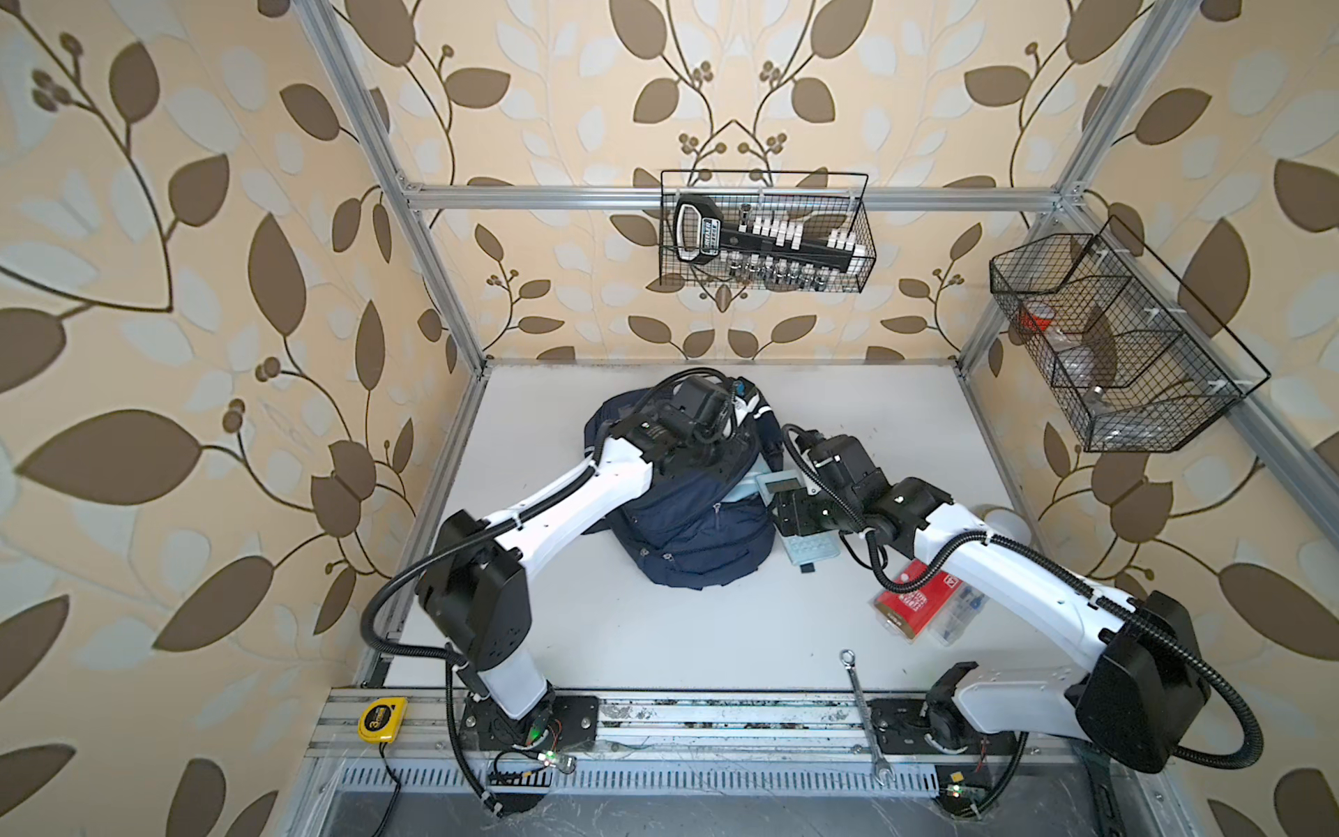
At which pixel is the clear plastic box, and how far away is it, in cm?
(956, 616), 84.4 cm
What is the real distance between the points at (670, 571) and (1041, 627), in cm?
50.6
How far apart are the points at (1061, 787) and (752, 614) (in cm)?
46.9
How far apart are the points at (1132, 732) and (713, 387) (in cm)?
49.1
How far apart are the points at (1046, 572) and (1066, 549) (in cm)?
61.4
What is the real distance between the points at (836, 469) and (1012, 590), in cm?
22.0
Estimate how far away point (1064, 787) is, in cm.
70.3
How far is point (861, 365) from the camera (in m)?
1.250
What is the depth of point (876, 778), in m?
0.709
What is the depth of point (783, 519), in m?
0.740
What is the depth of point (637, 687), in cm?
79.2
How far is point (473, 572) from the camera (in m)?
0.505
